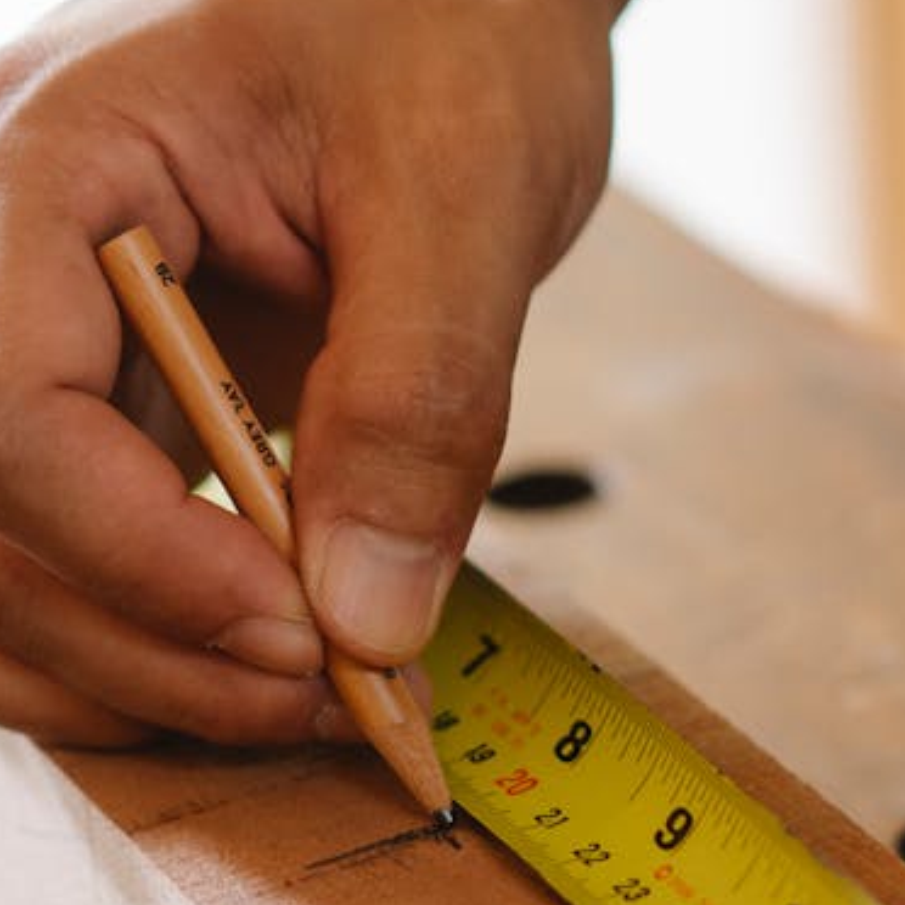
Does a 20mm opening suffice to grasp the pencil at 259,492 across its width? Yes
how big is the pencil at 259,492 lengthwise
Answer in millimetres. 83mm
